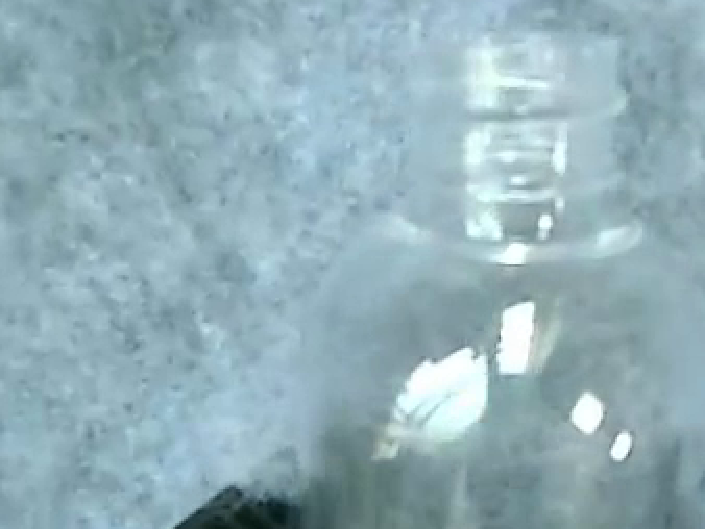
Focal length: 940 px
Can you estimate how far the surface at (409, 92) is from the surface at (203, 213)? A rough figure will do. Approximately 0.03 meters.
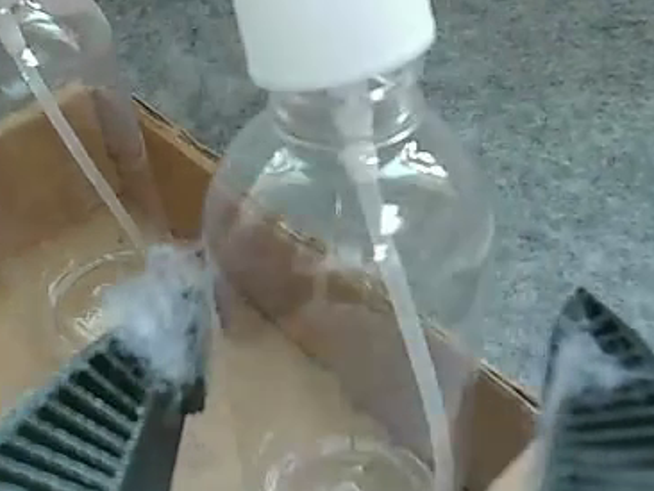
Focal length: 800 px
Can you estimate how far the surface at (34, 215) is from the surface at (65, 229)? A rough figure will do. Approximately 0.01 meters.
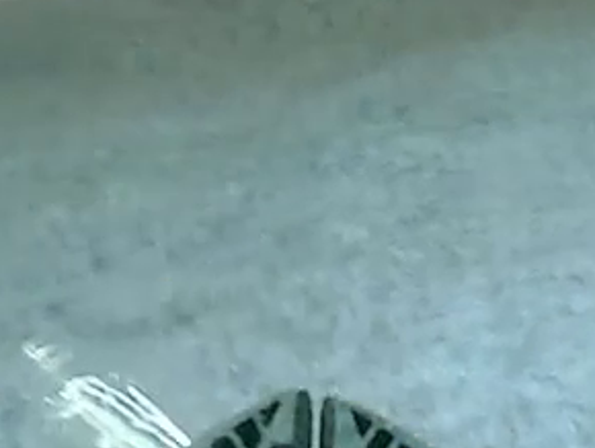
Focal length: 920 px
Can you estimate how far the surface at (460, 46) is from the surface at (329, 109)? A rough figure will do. Approximately 0.07 meters.
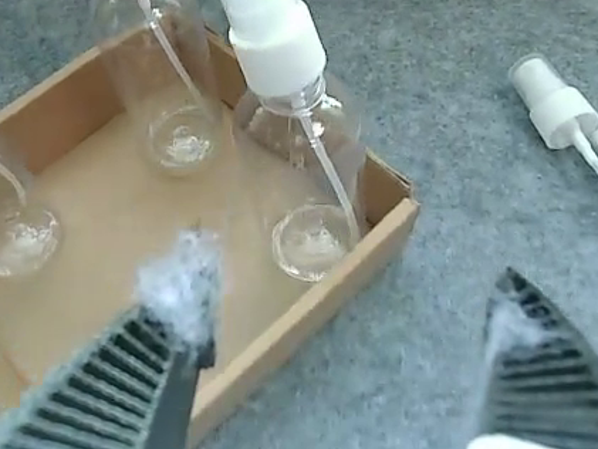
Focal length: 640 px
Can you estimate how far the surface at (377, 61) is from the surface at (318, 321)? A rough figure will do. Approximately 0.14 meters.
